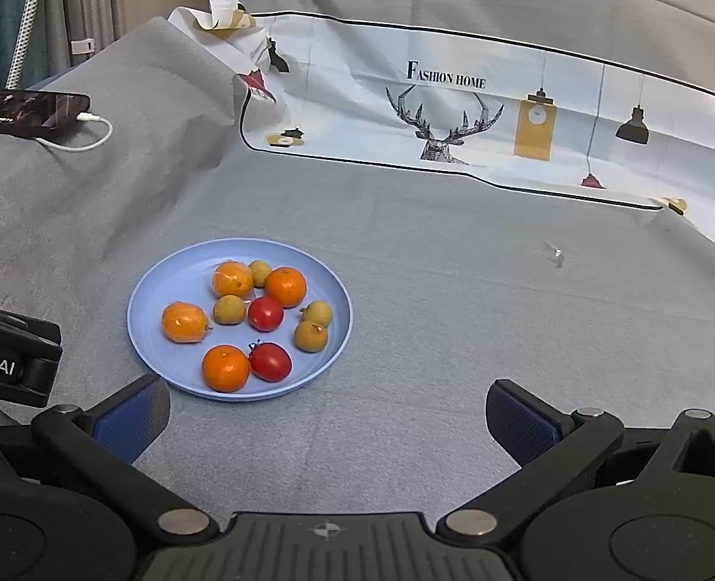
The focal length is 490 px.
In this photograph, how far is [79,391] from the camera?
34.5cm

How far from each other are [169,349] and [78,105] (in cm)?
25.2

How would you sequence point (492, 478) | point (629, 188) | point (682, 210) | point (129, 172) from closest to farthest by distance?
point (492, 478), point (129, 172), point (682, 210), point (629, 188)

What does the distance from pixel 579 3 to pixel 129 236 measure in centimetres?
70.8

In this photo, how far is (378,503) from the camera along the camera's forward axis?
0.33m

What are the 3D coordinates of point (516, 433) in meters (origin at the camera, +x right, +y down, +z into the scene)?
(0.040, 0.036, 0.114)

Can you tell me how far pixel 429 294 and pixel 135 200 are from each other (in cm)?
32.0

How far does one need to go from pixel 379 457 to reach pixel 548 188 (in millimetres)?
497

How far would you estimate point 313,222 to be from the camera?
1.875 ft

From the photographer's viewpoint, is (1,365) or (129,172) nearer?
(1,365)

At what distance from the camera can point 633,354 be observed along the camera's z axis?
0.45m

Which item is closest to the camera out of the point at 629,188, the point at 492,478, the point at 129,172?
the point at 492,478

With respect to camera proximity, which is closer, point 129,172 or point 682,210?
point 129,172

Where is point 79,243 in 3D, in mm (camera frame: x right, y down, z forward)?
(-256, -41, 398)

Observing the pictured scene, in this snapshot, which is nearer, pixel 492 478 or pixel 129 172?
pixel 492 478

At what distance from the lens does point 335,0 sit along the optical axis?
675 mm

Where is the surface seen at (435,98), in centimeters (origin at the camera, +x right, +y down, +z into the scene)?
(12.7, -30.4, 72.9)

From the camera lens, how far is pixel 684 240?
585 mm

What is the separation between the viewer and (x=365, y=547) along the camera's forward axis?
55 mm

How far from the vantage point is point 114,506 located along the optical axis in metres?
0.06

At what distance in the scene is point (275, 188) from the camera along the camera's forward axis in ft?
2.03

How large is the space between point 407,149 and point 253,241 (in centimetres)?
35.3

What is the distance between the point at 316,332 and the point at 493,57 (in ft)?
1.77
